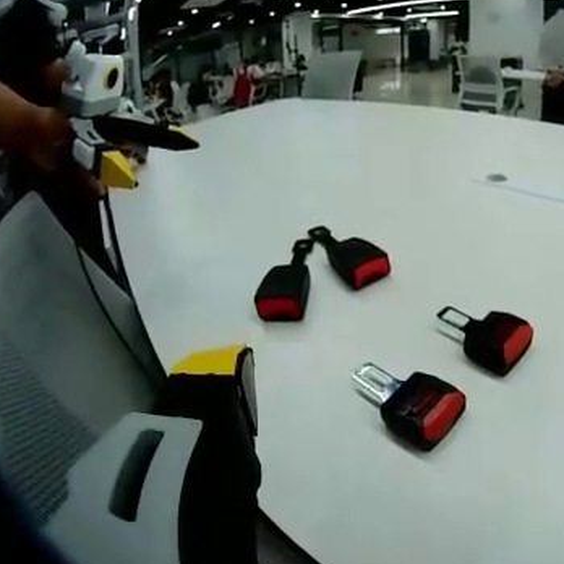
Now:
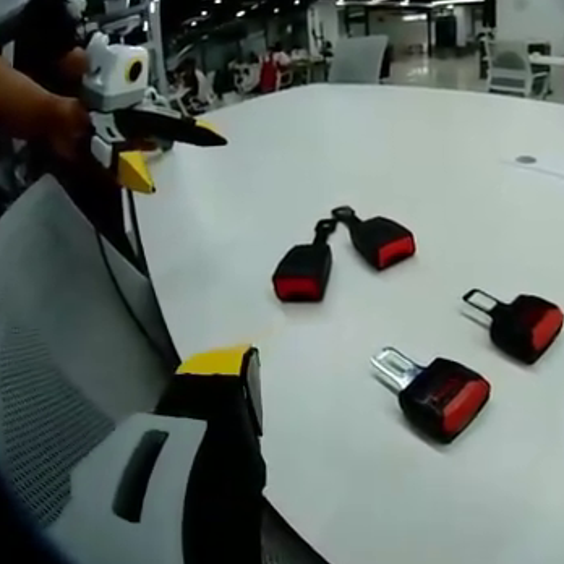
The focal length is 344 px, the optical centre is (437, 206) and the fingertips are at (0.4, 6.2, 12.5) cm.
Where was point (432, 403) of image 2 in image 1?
[412, 414]
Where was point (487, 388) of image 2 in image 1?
[462, 399]
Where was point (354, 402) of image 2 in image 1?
[337, 415]
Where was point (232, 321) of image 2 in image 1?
[215, 339]
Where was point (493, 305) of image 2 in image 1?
[466, 321]
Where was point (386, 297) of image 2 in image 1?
[363, 315]
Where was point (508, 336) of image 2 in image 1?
[481, 351]
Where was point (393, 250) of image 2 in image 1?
[368, 270]
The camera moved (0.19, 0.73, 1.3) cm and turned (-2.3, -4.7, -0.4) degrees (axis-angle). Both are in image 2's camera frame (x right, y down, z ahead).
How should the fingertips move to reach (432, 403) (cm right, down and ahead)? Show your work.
Match in image 1: (412, 414)
Lens distortion: too large to triangulate
Depth by eye ≈ 19.0 cm
Right of the camera ≈ -0.3 cm
Down from the camera ≈ 12.3 cm
From the fingertips = (right, down, depth) - fingertips = (-0.3, 12.3, 19.0) - (0.4, 6.2, 12.5) = (-0.7, 6.1, 6.5) cm
Would closing now pinch that exact spot? no
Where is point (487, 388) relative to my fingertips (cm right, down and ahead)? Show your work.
Match in image 1: (462, 399)
Lens distortion: too large to triangulate
Depth by eye ≈ 20.6 cm
Right of the camera ≈ 3.3 cm
Down from the camera ≈ 12.2 cm
From the fingertips = (right, down, depth) - fingertips = (3.3, 12.2, 20.6) - (0.4, 6.2, 12.5) = (2.9, 6.0, 8.1) cm
Would closing now pinch that exact spot? no
